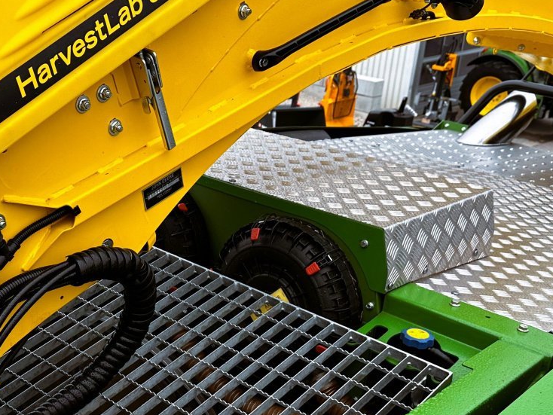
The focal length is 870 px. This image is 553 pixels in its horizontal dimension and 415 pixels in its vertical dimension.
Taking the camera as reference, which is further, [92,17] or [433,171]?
[433,171]

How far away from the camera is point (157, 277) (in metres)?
3.33

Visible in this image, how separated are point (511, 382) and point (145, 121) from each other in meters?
1.32

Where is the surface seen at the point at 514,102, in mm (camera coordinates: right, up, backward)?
(1530, 666, -6013)

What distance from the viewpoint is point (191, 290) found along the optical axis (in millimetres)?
3237

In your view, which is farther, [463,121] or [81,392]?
[463,121]

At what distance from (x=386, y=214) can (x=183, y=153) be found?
44.1 inches

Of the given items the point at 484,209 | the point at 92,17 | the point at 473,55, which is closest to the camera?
the point at 92,17

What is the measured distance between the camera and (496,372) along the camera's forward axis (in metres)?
2.67

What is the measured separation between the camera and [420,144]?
568 centimetres

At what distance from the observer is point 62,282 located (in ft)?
6.87

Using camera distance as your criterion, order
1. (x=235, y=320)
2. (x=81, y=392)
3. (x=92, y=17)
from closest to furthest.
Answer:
(x=92, y=17), (x=81, y=392), (x=235, y=320)

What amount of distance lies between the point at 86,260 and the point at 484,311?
1.61 meters

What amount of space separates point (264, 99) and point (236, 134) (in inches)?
5.5

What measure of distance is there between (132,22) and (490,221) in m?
2.15

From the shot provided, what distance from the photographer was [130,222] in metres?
2.41

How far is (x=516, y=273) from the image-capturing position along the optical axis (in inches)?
145

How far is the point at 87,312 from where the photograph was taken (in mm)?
3130

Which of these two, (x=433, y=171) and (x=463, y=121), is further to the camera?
(x=463, y=121)

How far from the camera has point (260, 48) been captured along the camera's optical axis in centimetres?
271

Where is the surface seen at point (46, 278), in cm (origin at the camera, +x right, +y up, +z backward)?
(-55, -17, -205)

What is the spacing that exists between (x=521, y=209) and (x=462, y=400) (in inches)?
92.6

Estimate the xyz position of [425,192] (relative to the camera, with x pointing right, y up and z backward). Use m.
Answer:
(0.60, 0.06, -3.69)
